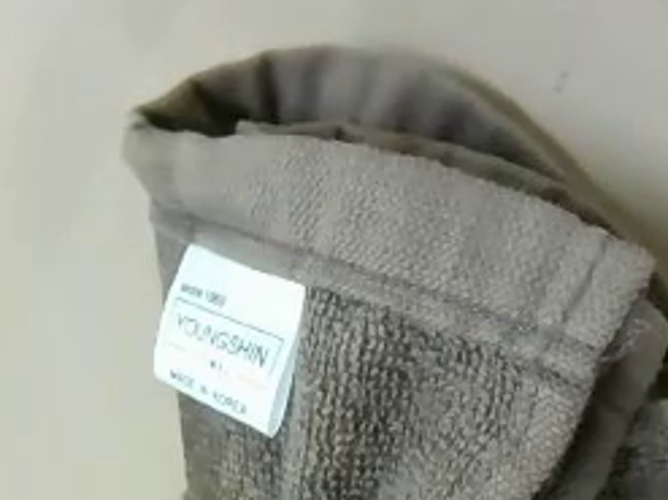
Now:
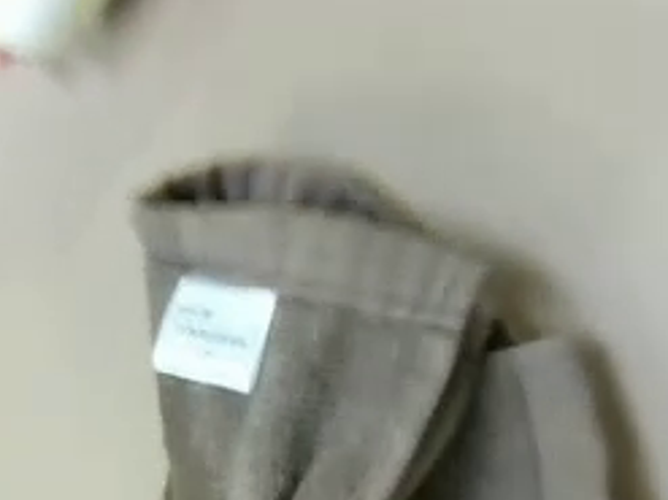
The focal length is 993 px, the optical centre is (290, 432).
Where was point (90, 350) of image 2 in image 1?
[99, 284]
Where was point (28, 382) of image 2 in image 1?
[21, 316]
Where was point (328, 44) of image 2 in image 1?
out of view
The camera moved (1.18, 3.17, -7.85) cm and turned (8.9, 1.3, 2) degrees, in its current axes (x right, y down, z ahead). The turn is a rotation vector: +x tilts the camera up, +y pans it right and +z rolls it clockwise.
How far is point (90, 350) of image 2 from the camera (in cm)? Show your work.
In image 1: (99, 284)
Lens distortion: small
With the camera's turn undone = (99, 284) rotated by (-8.9, -1.3, -2) degrees = (75, 446)
Shift in y = 446 − 350 = 96 px
Pixels from centre = 446 − 432 = 14 px
Depth = (focal length × move down − pixels from centre × move ahead) ÷ shift = (993 × 3.17 − 14 × (-7.85)) ÷ 96 = (3147.81 − (-109.9)) ÷ 96 = 3257.71 ÷ 96 = 33.9 cm
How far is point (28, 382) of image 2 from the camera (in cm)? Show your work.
In image 1: (21, 316)
Lens distortion: too large to triangulate
Depth ≈ 36.5 cm
